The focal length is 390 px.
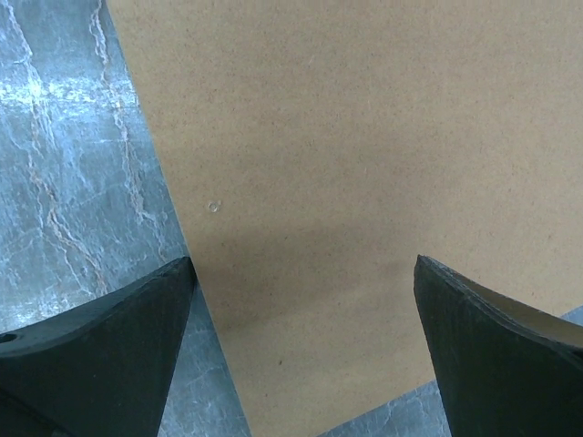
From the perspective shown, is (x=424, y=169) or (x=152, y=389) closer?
(x=152, y=389)

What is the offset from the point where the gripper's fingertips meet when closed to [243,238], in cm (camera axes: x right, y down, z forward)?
(-2.2, -1.0, 0.4)

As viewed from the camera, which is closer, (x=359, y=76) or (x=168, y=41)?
(x=168, y=41)

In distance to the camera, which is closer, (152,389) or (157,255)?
(152,389)

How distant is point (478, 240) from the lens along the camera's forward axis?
0.18 m

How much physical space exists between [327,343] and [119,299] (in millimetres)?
96

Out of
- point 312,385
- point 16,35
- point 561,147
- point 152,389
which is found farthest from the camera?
point 561,147

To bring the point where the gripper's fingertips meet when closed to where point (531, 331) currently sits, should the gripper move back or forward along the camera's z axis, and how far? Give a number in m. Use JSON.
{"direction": "back", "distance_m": 0.074}

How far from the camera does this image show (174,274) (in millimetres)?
130

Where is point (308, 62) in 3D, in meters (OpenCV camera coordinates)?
(0.007, -0.060, 0.152)

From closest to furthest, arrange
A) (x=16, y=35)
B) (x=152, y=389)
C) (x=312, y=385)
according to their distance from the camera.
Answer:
(x=152, y=389), (x=16, y=35), (x=312, y=385)

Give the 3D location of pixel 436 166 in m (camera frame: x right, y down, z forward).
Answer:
(0.065, -0.023, 0.172)

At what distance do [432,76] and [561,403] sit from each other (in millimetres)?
139

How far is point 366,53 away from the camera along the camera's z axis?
0.16 meters

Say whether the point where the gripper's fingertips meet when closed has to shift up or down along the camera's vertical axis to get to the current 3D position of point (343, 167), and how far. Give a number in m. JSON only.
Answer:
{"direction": "up", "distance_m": 0.039}

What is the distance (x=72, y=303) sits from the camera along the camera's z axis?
0.15m

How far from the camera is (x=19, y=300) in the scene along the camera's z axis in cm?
14.1

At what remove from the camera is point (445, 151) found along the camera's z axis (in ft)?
0.57

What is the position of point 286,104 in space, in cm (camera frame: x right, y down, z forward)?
(-0.2, -4.4, 15.1)

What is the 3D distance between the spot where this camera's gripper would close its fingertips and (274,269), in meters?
0.01

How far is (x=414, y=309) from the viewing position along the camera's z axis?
0.589 feet

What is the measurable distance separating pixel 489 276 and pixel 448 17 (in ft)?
0.40

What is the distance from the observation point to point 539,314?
0.287ft

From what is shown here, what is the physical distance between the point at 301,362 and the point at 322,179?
0.08 metres

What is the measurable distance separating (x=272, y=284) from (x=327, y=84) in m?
0.08

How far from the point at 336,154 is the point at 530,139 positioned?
0.10 metres

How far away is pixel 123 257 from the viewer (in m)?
0.15
